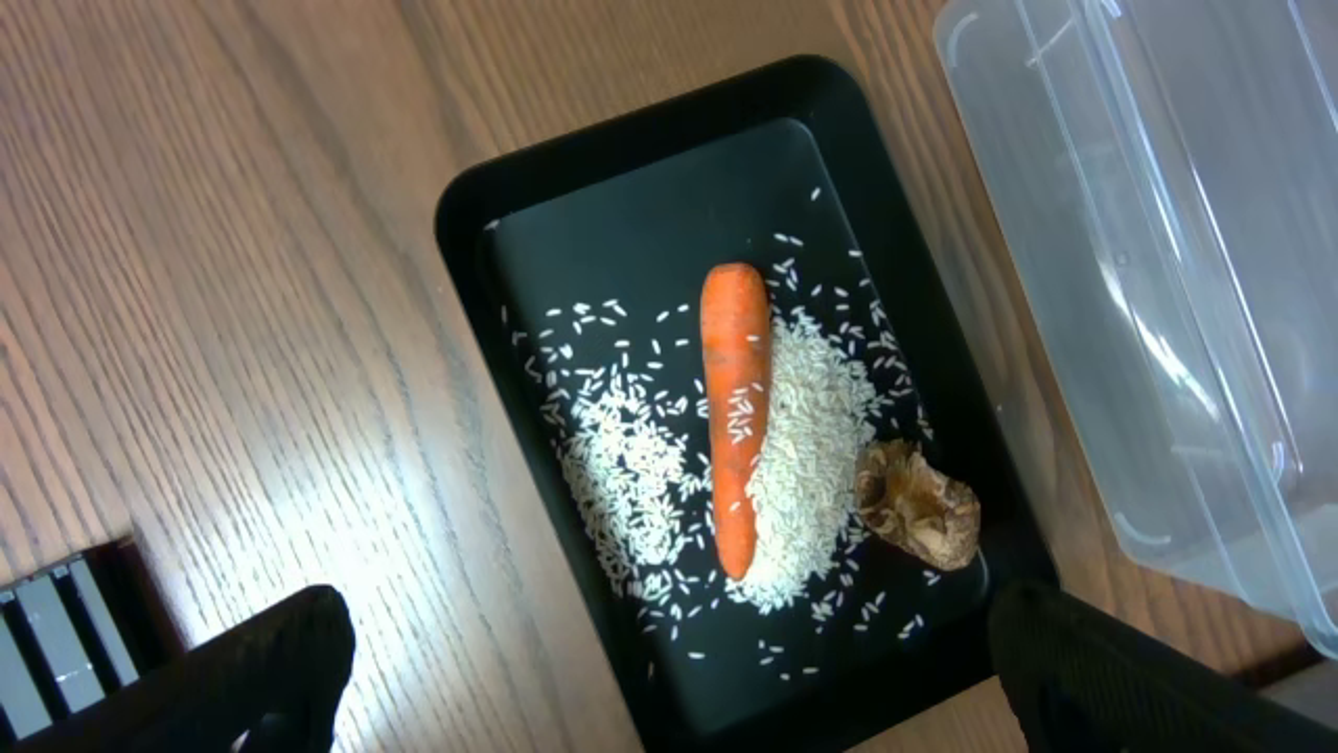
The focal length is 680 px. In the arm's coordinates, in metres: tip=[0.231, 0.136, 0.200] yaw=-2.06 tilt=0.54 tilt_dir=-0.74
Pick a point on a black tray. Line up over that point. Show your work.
Black tray: pixel (596, 218)
Spot straight below the gripper: (600, 482)
Gap right in the picture: about -0.004 m
Gap up in the picture: about 0.119 m
Picture right, in the arm's axes = (cos(yaw), sin(yaw)) = (cos(-2.06), sin(-2.06)) = (-0.470, -0.883)
Picture up, in the arm's axes = (-sin(yaw), cos(yaw)) = (0.883, -0.470)
Move = gap right * picture right + gap up * picture up = -0.004 * (-0.470, -0.883) + 0.119 * (0.883, -0.470) = (0.107, -0.052) m
Target = tip + move = (0.231, 0.136) + (0.107, -0.052) = (0.338, 0.084) m
Distance to move = sqrt(0.107^2 + (-0.052)^2) = 0.119 m
Lined up before the move (within 0.02 m)? 0.119 >= 0.02, so no
